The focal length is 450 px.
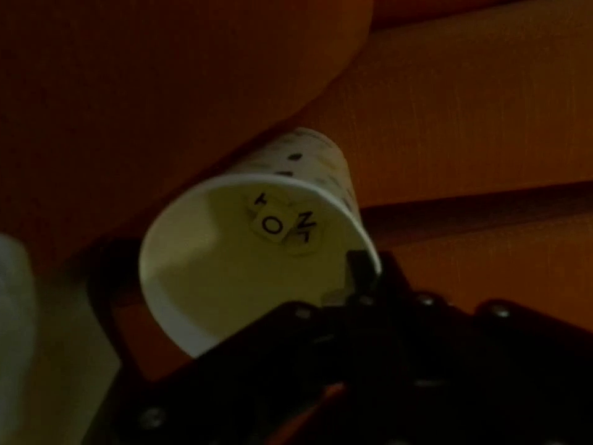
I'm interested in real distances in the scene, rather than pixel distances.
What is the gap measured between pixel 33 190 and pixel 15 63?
24 millimetres

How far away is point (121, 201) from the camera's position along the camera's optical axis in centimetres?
11.6

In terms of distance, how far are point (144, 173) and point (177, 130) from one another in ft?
0.052

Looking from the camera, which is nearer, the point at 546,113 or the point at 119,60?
the point at 119,60

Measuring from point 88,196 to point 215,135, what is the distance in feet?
0.176

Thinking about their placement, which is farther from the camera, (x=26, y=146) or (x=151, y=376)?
(x=151, y=376)

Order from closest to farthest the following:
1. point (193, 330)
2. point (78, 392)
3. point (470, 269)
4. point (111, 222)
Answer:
point (111, 222)
point (193, 330)
point (470, 269)
point (78, 392)

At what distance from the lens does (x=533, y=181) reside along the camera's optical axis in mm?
248

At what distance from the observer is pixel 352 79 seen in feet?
0.787

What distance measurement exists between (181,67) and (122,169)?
30 millimetres

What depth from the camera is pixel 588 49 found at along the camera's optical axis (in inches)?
8.61

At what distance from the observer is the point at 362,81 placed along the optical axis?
0.239 meters

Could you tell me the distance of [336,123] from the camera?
0.796 ft

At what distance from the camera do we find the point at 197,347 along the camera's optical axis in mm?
185

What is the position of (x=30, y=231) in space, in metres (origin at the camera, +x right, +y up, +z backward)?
(-0.055, -0.002, -0.093)

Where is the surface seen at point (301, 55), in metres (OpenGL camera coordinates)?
(0.002, 0.066, -0.181)

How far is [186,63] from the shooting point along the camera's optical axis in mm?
117

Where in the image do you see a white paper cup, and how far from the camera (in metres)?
(239, 285), 0.212 metres
